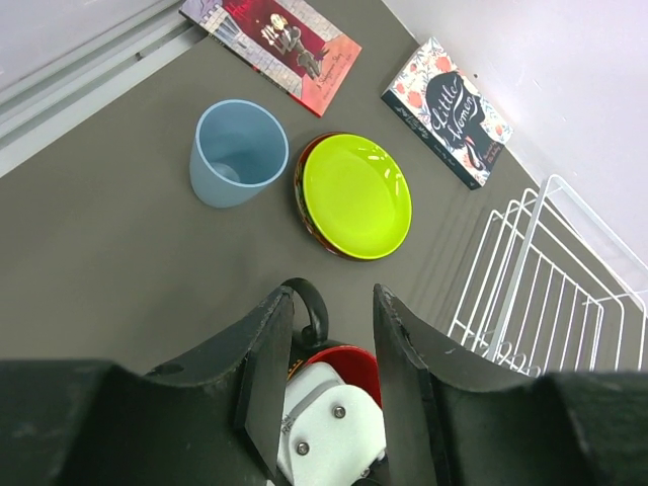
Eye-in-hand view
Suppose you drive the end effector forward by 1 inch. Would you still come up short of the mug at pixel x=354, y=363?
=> Yes
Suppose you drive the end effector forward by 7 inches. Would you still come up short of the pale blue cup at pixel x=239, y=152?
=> Yes
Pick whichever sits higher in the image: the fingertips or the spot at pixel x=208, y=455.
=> The fingertips
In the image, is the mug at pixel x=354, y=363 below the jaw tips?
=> Yes
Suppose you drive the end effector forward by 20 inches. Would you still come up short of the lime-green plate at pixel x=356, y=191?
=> No
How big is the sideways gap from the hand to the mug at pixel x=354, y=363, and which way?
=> 2.0 centimetres to the right
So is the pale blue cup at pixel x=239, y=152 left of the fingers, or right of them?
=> Left
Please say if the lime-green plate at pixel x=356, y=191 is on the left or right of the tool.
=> Right
